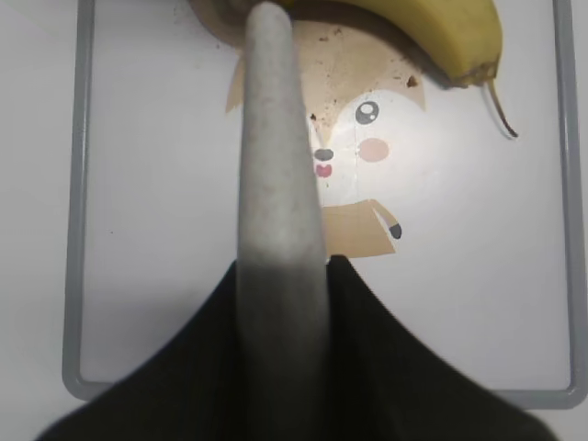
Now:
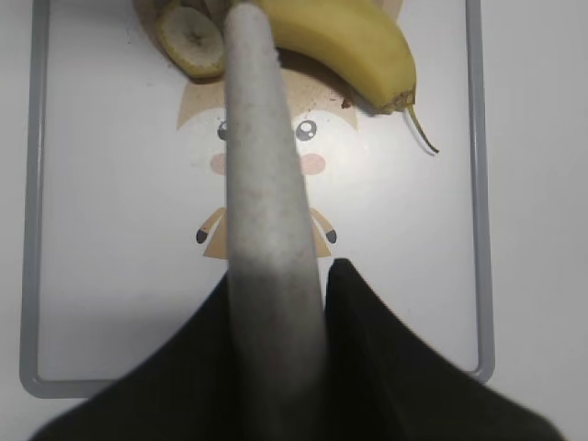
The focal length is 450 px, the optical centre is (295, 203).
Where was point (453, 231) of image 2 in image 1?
[540, 226]
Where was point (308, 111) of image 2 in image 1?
[369, 91]
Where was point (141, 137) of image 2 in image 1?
[187, 122]
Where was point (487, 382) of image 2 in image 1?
[579, 403]
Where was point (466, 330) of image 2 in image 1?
[555, 342]
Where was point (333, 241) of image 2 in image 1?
[398, 236]
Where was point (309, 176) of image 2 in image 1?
[369, 164]
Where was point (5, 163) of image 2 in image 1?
[51, 151]
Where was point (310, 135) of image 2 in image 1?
[372, 118]
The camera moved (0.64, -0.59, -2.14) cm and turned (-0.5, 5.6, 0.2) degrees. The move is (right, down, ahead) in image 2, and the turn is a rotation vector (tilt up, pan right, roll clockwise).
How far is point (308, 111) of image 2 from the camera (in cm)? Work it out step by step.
In image 1: (369, 91)
Lens distortion: small
Corrected for the turn = (369, 91) rotated by (0.5, -5.6, -0.2) degrees = (324, 88)
Parallax in y = 88 - 111 = -23 px
Pixels from centre = 88 - 203 = -115 px
Depth = (focal length · move down - pixels from centre · move ahead) / parallax = (450 · (-0.59) - (-115) · (-2.14)) / (-23) = (-265.5 - 246.1) / (-23) = -511.6 / (-23) = 22.2 cm
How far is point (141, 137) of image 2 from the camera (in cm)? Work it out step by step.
In image 1: (187, 122)
Lens distortion: small
Corrected for the turn = (187, 122) rotated by (0.5, -5.6, -0.2) degrees = (139, 116)
Parallax in y = 116 - 137 = -21 px
Pixels from centre = 116 - 203 = -87 px
Depth = (focal length · move down - pixels from centre · move ahead) / parallax = (450 · (-0.59) - (-87) · (-2.14)) / (-21) = (-265.5 - 186.18) / (-21) = -451.68 / (-21) = 21.5 cm
